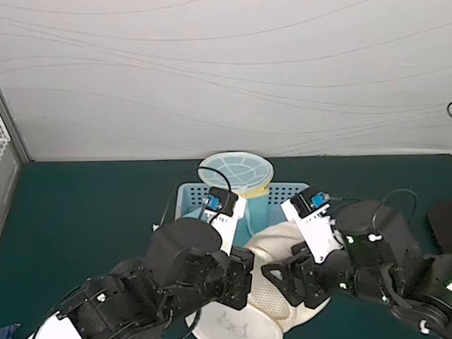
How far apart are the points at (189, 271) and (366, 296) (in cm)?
21.5
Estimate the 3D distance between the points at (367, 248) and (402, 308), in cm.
7.3
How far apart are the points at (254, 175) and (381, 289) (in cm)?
59.1
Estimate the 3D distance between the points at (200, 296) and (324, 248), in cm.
18.7
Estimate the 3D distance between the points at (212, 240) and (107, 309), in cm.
12.6
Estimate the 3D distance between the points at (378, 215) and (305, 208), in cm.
12.4
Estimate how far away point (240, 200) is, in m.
0.60
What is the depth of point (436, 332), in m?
0.47
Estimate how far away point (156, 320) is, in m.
0.49
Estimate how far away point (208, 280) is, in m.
0.50
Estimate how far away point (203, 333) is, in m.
0.80
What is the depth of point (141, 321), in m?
0.47
